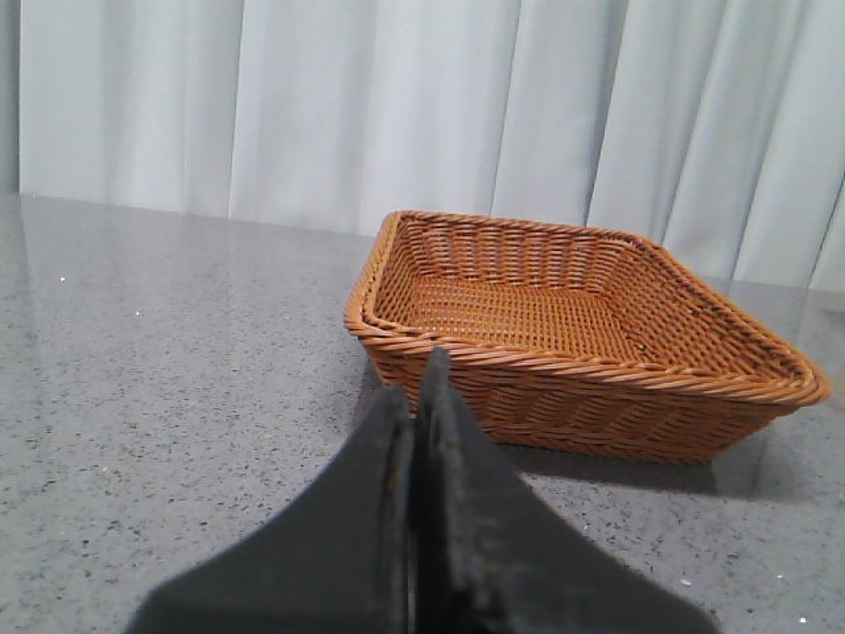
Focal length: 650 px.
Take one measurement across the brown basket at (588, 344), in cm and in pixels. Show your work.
Real size ≈ 23.9 cm
Opposite edges: (346, 312), (816, 367)
Apparent size = √((816 − 346)² + (367 − 312)²) = 473 px
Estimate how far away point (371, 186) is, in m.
0.78
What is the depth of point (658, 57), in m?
0.72
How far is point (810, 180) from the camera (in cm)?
76.1
